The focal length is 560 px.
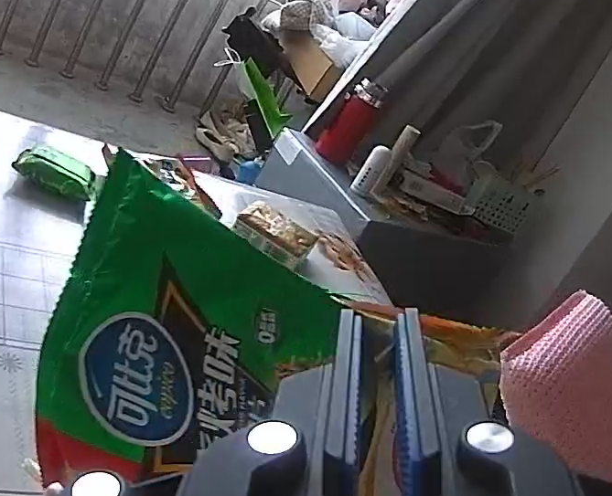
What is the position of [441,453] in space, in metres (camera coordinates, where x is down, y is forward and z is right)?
(0.033, 0.084, 0.021)

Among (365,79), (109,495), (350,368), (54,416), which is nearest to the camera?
(109,495)

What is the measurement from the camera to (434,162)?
4.536 feet

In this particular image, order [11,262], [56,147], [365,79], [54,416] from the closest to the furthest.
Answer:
[54,416] → [11,262] → [56,147] → [365,79]

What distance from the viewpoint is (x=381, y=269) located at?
1135 millimetres

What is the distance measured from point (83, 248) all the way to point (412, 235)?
93.3 centimetres

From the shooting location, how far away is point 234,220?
1.892 feet

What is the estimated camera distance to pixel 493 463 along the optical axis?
0.079 meters

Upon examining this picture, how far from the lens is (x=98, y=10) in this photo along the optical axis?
1.830 metres

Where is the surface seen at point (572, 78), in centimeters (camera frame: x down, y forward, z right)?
(-46.8, 139.3, 73.8)

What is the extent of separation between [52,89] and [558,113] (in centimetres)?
163.5

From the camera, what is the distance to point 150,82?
2.099 metres

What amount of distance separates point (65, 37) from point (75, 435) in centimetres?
200.8

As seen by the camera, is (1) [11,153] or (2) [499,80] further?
(2) [499,80]

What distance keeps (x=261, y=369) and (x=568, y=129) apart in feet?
4.599

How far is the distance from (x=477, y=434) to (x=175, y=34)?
217.3cm

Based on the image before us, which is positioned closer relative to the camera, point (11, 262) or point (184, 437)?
point (184, 437)

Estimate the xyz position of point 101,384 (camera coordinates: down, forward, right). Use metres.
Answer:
(0.055, 0.209, -0.082)

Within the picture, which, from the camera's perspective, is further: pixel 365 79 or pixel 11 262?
pixel 365 79

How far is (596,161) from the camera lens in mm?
1334

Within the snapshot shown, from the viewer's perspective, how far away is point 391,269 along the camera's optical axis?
1152 mm

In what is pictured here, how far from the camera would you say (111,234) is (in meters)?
0.232
